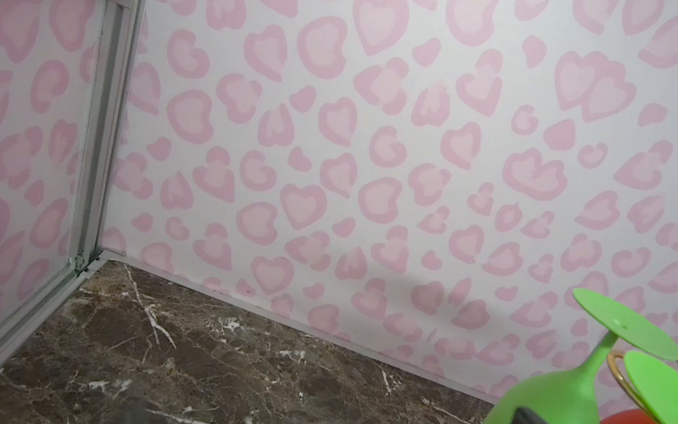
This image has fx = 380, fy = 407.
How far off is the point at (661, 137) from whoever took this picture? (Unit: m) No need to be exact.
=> 0.56 meters
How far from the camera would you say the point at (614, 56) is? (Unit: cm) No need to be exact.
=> 52 centimeters
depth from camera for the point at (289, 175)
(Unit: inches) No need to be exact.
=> 22 inches
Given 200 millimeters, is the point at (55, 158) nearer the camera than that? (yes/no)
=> no
